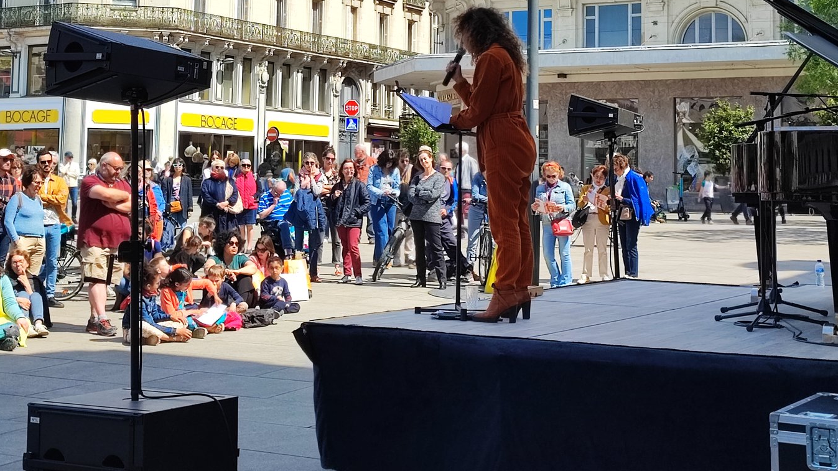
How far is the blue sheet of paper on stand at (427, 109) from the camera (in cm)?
850.0
